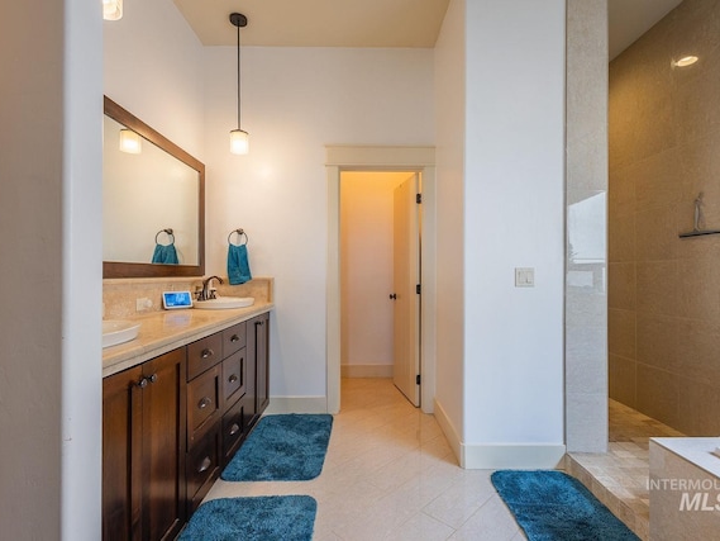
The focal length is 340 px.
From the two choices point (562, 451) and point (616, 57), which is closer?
point (562, 451)

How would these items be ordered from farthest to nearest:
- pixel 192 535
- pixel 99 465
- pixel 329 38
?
pixel 329 38
pixel 192 535
pixel 99 465

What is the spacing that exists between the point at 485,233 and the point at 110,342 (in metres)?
1.84

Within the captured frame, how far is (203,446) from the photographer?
1641 millimetres

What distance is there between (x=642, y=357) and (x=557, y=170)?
1.66m

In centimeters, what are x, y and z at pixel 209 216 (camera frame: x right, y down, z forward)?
(-124, -45, 282)

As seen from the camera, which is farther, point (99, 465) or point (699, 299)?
point (699, 299)

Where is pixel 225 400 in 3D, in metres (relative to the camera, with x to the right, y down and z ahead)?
(-0.75, 0.73, 1.91)

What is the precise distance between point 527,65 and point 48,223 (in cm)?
235

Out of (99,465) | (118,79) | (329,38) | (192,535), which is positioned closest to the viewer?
(99,465)

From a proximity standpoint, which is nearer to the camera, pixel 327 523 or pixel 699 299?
pixel 327 523

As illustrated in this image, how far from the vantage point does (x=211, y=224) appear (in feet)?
9.24

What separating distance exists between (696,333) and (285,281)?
9.44ft

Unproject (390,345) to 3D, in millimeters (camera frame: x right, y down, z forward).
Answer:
(348, 845, 3832)

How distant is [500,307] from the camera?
1997 mm

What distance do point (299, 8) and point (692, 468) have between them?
323 cm

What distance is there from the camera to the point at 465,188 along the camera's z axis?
201cm

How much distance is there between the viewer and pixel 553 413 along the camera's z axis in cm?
198

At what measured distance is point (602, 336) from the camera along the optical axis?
76.3 inches

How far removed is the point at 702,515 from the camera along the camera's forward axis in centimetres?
110

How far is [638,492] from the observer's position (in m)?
1.59

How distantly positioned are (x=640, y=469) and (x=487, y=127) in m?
2.05

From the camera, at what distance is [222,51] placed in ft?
9.26
